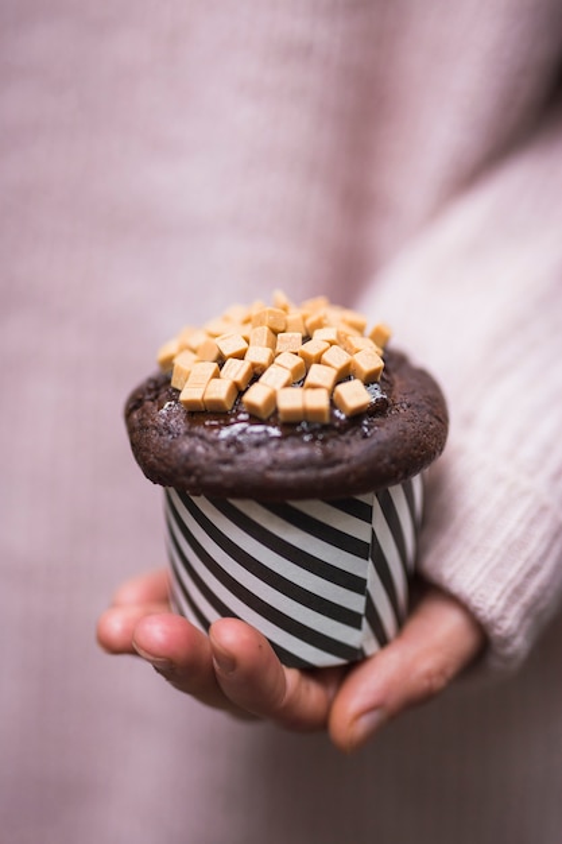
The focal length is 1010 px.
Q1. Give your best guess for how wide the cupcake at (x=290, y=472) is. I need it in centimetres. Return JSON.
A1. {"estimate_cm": 8.9}

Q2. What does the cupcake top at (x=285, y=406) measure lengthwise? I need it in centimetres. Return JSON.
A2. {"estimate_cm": 7.6}

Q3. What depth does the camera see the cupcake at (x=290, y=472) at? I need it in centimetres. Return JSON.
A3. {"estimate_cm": 23.2}

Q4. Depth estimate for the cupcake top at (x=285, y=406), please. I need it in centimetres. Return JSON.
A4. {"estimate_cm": 23.4}

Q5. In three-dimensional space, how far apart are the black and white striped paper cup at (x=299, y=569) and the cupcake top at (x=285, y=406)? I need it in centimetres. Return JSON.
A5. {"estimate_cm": 4.1}

